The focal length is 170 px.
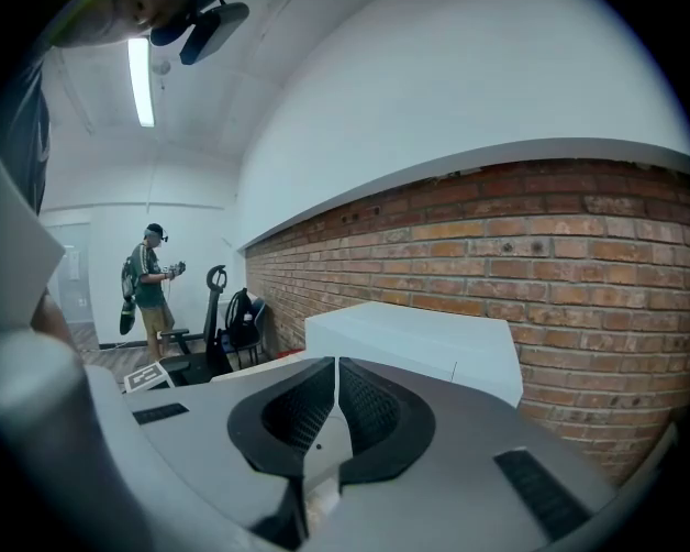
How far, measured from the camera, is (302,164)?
2.655 ft

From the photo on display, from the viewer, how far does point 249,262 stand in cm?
220.9

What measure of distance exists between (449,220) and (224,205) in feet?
10.06

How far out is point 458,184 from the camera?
0.44 metres

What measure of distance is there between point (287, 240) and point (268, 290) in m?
0.67

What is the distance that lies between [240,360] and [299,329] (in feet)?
2.39

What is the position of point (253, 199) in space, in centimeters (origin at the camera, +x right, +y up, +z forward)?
(-96.4, 80.5, 152.4)

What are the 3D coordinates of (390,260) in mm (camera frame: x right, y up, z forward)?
(181, 63, 644)

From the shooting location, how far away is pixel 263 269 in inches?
69.10

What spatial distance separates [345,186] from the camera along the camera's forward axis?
0.59 metres

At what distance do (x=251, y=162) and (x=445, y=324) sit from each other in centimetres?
251.7

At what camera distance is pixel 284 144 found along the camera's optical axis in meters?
1.00

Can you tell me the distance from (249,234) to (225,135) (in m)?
1.81

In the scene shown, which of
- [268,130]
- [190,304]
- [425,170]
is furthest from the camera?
[190,304]

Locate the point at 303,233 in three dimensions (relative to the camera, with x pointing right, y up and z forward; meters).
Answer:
(-0.281, 0.289, 1.096)

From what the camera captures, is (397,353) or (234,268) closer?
(397,353)

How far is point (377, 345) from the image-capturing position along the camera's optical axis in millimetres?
286

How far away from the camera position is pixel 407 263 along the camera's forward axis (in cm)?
59.5

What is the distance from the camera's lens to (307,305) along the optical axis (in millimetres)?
1107

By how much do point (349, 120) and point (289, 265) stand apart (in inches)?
40.74

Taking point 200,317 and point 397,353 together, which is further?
point 200,317

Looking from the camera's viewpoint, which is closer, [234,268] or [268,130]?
[268,130]

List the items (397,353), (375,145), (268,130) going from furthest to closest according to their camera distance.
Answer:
(268,130), (375,145), (397,353)
